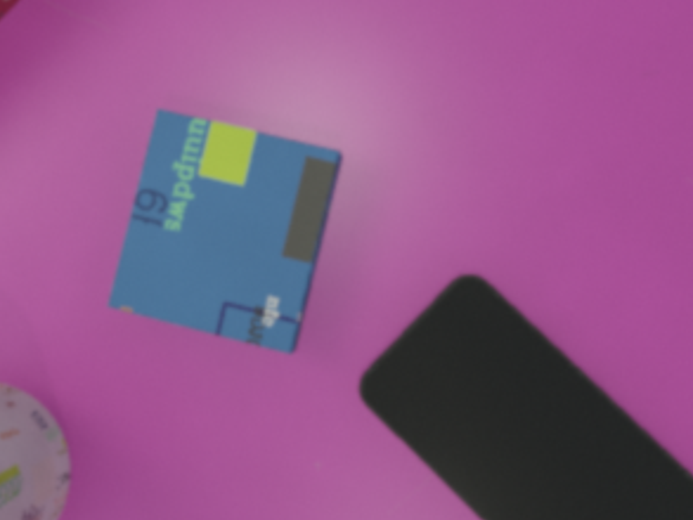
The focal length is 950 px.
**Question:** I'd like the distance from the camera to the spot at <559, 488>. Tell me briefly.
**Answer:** The spot at <559, 488> sits about 16.1 in away.

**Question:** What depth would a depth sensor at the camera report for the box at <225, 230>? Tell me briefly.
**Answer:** Roughly 15.6 in.

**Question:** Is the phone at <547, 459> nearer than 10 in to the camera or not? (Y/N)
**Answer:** N

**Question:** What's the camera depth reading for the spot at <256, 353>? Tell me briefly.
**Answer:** Roughly 16.7 in from the viewpoint.

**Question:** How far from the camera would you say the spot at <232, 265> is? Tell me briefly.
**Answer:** The depth is 15.6 in.

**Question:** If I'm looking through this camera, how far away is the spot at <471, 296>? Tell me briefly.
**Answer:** The depth is 16.2 in.

